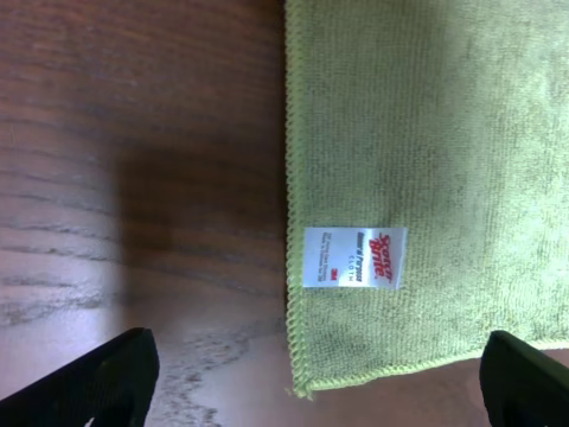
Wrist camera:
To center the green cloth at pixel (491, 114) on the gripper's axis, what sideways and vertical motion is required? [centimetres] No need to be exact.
right: 7 cm / up: 4 cm

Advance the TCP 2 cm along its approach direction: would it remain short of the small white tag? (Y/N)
Y

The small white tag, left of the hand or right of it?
right

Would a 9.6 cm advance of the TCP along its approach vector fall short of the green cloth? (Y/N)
N

